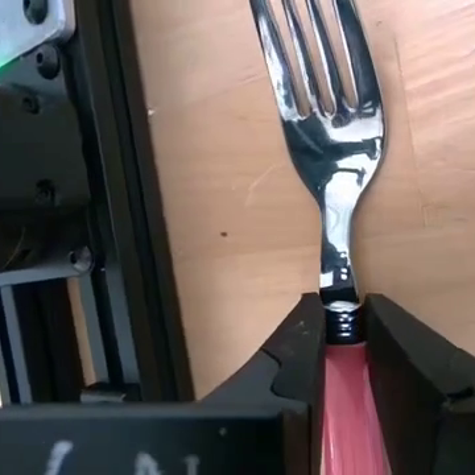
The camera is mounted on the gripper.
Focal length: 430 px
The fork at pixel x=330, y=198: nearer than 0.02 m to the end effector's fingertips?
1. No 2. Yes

1

